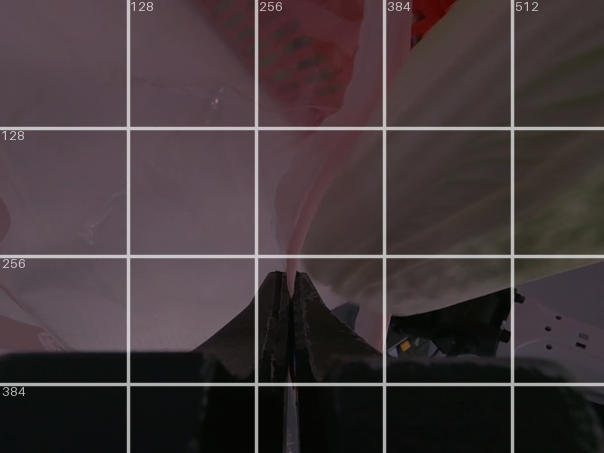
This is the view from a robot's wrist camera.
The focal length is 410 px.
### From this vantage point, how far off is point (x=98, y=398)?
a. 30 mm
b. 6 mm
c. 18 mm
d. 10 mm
a

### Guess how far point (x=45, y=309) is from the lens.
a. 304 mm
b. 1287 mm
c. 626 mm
a

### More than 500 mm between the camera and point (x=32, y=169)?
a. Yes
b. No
b

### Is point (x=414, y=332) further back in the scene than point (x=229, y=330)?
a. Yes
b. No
a

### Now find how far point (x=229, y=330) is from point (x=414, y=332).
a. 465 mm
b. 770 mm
a

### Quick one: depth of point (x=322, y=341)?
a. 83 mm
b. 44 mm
a

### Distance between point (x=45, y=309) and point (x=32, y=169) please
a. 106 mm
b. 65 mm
a

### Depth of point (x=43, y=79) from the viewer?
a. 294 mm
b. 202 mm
a

